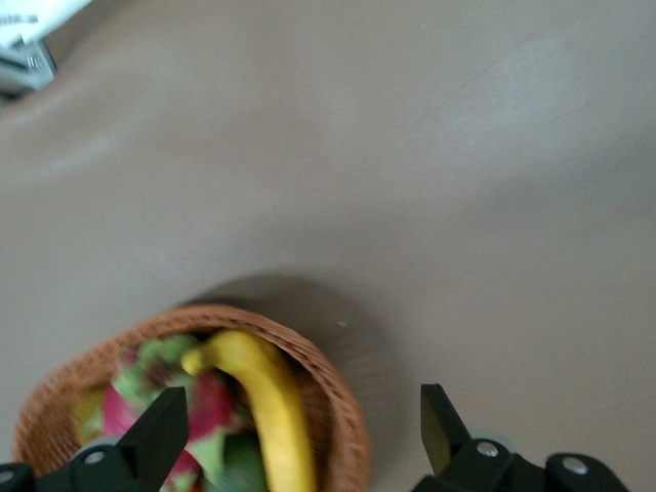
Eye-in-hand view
Prompt: Find a wicker basket and give the pixel. It may not be in the frame, in which case answer skip.
Response: (338, 390)

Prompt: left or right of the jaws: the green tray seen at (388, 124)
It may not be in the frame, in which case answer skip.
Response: skip

